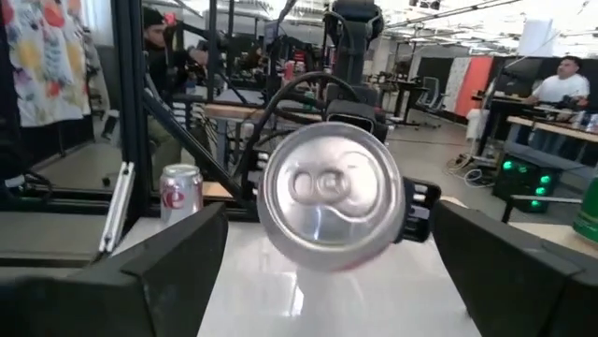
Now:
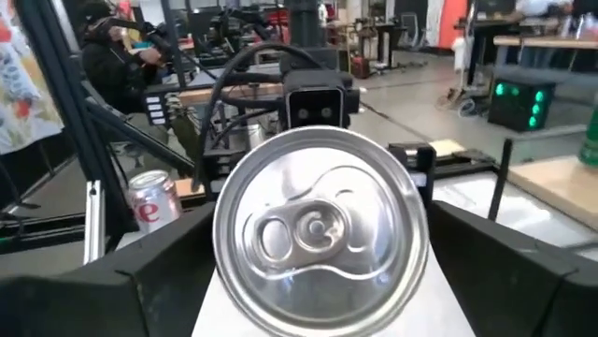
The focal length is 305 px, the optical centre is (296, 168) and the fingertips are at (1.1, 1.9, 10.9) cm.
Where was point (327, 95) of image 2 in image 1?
[360, 122]
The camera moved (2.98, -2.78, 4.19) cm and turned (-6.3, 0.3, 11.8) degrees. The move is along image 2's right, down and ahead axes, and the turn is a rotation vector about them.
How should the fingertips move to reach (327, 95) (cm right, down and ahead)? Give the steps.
Match in image 1: (360, 122)
Lens distortion: small
With the camera's turn undone = (360, 122) rotated by (6.3, -0.3, -11.8) degrees = (345, 75)
Disparity in y = 75 − 95 = -20 px
Pixels from centre = 75 − 168 = -93 px
Depth = (focal length × move down − pixels from centre × move ahead) / disparity = (305 × (-2.78) − (-93) × 4.19) / (-20) = (-847.9 − (-389.67)) / (-20) = -458.23 / (-20) = 22.9 cm
Right of the camera = (x − centre x) × depth / focal length = (327 − 296) × 22.9 / 305 = 2.3 cm
Down from the camera = (y − centre y) × depth / focal length = (95 − 168) × 22.9 / 305 = -5.5 cm
Offset = (right, down, depth) − fingertips = (2.3, -5.5, 22.9) − (1.1, 1.9, 10.9) = (1.2, -7.4, 12.0) cm
Would closing now pinch that exact spot? no
